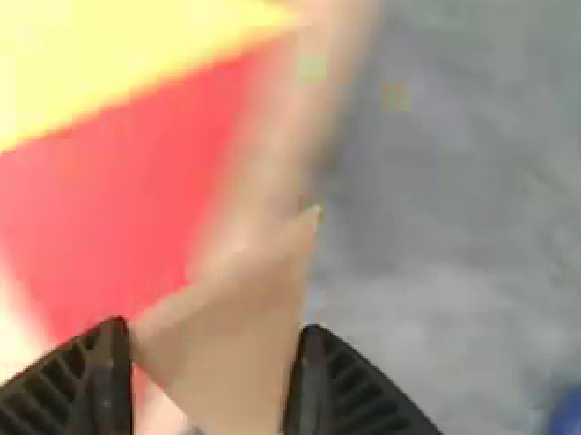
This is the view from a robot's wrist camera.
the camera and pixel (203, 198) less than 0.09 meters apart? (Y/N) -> N
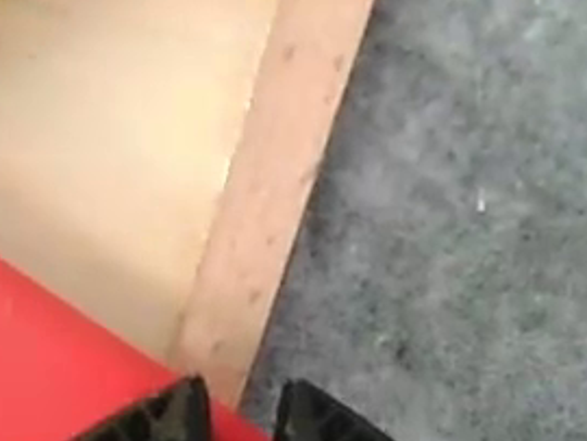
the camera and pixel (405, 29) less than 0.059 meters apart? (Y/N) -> N
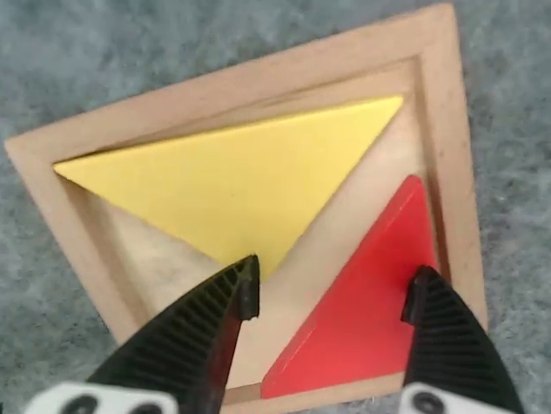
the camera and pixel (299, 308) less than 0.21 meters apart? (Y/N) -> Y
